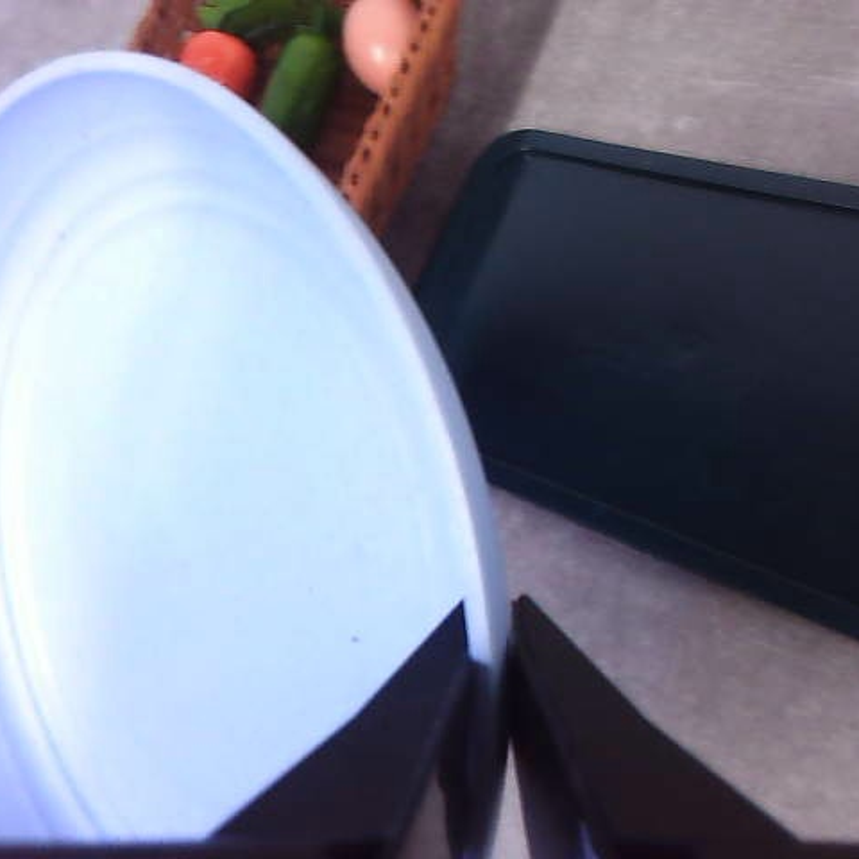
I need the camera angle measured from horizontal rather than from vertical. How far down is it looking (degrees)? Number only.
58

